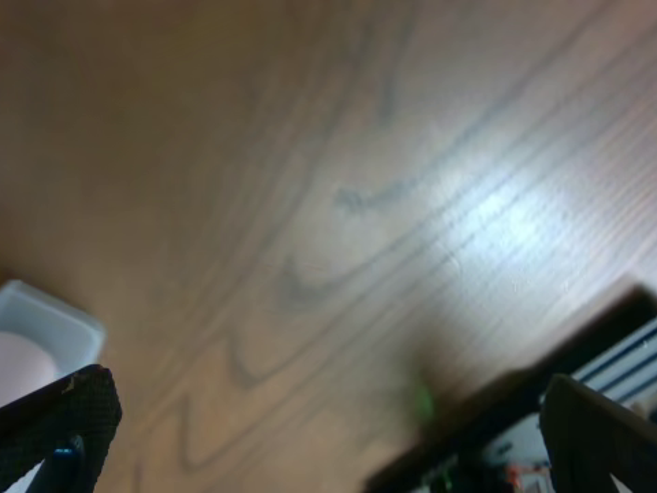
Prompt: Is the spot at pixel (643, 165) further back in the scene than the spot at pixel (471, 381)?
Response: No

Prompt: From the spot at pixel (471, 381), how far is the spot at pixel (643, 165)? Report lengths in centimeters. Digits only.
Response: 18.7

Prompt: Quick sanity check: the spot at pixel (563, 69) more than 10 centimeters out from the camera?
Response: Yes

Prompt: So which is further, the spot at pixel (169, 271) or the spot at pixel (485, 63)?
Response: spot at pixel (169, 271)

